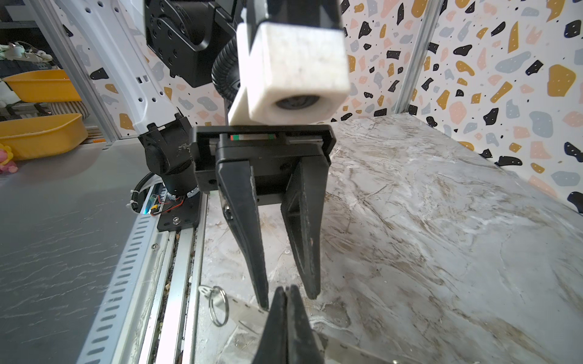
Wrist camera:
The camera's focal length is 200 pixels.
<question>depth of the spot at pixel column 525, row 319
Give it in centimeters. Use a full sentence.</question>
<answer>Along the camera's viewing axis, the spot at pixel column 525, row 319 is 26.2 centimeters out.</answer>
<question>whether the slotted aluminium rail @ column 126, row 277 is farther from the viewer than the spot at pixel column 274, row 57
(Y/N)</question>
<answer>Y</answer>
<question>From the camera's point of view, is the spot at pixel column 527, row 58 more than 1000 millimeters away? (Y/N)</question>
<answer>N</answer>
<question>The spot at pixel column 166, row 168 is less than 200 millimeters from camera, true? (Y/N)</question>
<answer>N</answer>
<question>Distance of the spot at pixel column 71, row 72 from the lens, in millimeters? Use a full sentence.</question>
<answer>From the lens, the spot at pixel column 71, row 72 is about 518 millimeters away.</answer>
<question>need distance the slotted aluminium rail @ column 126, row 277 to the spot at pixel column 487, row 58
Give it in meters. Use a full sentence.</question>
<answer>As the crow flies, the slotted aluminium rail @ column 126, row 277 to the spot at pixel column 487, row 58 is 0.910 meters.</answer>
